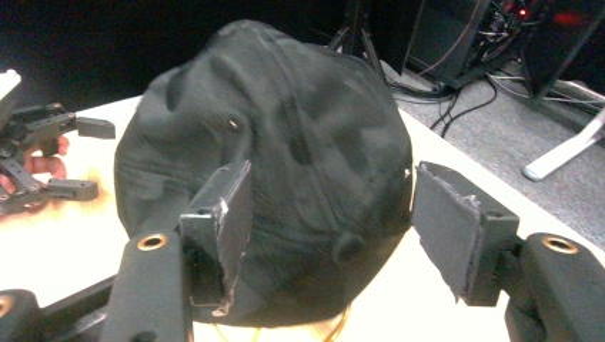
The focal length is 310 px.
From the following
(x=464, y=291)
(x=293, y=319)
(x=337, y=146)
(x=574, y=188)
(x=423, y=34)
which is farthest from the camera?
(x=423, y=34)

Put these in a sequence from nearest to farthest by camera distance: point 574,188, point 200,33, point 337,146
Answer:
point 337,146 < point 200,33 < point 574,188

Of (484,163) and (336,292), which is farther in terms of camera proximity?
(484,163)

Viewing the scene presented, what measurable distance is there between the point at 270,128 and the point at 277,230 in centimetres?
4.4

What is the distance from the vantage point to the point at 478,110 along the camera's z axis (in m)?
1.56

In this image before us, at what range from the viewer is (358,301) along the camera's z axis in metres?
0.32

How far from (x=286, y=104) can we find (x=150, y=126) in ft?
0.24

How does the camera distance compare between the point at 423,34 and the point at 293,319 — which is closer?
the point at 293,319

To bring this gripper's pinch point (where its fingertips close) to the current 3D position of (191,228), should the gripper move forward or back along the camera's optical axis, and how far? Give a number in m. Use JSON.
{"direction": "back", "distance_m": 0.043}

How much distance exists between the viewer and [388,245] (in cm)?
16.8

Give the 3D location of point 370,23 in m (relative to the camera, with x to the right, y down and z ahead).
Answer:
(0.338, -0.729, 1.528)

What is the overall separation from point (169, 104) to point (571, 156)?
1.67 metres

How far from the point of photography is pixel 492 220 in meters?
0.07

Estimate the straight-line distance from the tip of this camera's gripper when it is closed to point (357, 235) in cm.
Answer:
4.2

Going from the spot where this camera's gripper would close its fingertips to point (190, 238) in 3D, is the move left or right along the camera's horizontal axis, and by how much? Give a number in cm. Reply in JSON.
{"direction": "left", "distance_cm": 3.4}

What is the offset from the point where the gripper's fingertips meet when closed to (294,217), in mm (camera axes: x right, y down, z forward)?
(-12, 14, 24)

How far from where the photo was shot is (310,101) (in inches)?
5.40

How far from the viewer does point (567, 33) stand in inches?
50.60

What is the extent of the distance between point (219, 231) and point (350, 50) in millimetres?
1611

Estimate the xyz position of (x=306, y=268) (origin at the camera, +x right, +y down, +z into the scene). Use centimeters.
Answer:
(0.2, 4.5, 14.1)

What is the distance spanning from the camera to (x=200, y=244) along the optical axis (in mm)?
70

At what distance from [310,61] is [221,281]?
105 millimetres

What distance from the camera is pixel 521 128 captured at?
1472 mm

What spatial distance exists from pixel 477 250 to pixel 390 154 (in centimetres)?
8.3

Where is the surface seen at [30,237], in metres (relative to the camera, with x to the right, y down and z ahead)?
(-0.316, 0.078, 0.358)

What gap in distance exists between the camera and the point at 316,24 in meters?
1.65

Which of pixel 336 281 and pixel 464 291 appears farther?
pixel 336 281
